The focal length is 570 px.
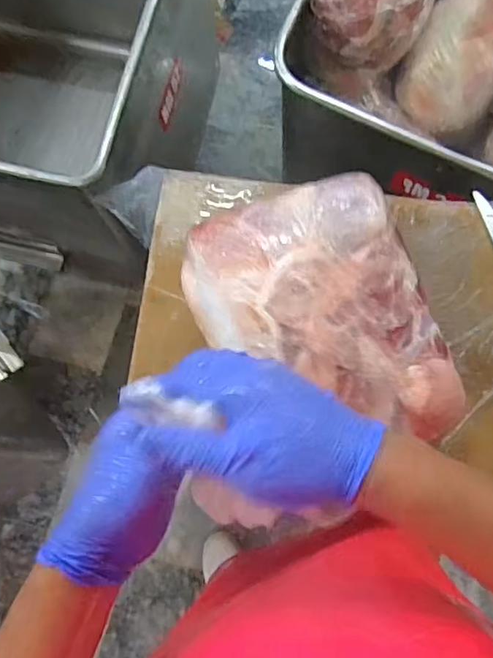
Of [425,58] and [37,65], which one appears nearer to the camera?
[425,58]

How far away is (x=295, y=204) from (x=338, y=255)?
73 millimetres

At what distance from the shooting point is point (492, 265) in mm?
743

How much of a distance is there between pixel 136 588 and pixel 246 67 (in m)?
1.399

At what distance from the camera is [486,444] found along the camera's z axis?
0.693 metres

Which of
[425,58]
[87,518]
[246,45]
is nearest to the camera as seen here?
[87,518]

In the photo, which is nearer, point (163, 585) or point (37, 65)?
point (163, 585)

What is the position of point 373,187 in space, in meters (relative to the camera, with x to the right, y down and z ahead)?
(0.138, -0.150, 0.613)

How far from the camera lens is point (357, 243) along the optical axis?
584 mm

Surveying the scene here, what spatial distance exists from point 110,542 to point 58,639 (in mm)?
66

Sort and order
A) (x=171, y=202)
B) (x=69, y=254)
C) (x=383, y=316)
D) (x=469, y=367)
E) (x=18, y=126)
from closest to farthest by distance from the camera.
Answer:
(x=383, y=316) < (x=469, y=367) < (x=171, y=202) < (x=69, y=254) < (x=18, y=126)

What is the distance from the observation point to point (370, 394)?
1.835 ft

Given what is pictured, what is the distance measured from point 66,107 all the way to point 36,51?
0.583 feet

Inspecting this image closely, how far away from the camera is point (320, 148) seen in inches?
40.63

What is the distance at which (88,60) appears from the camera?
149.2 cm

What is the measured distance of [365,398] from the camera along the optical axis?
0.562 metres

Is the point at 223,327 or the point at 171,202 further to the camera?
the point at 171,202

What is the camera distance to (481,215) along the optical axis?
76.2 cm

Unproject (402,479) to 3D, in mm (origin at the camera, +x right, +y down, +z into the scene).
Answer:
(87, 84, 305)

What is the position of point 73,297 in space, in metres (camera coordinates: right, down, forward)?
(-0.429, -0.074, 1.500)

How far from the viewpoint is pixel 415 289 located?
0.580 meters

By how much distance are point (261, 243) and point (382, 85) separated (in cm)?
62.7

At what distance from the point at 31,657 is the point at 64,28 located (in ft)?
4.715
